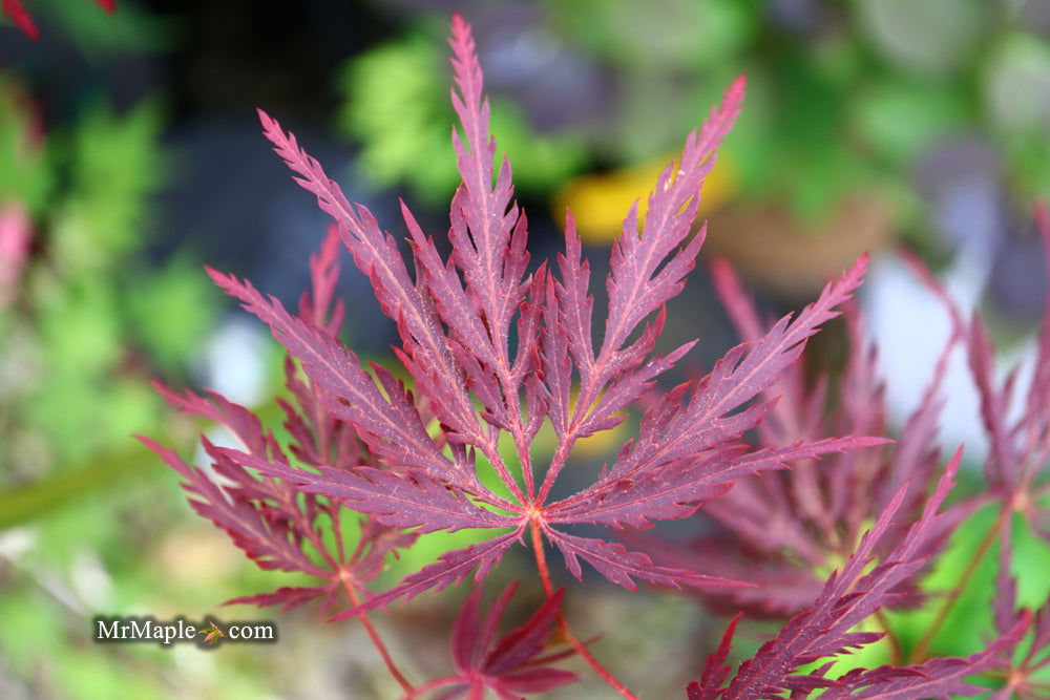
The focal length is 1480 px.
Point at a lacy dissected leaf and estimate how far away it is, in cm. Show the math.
Position in the image: (530, 367)
Opposite edges: (210, 273), (872, 441)
Size in pixels = sqrt((872 - 210)^2 + (441 - 273)^2) = 683 px
True size ≈ 9.0 cm
Depth = focal length * true size / size in pixels = 1480 * 9.0 / 683 = 19.5 cm
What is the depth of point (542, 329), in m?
0.20
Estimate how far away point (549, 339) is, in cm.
19.7
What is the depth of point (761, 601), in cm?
21.9
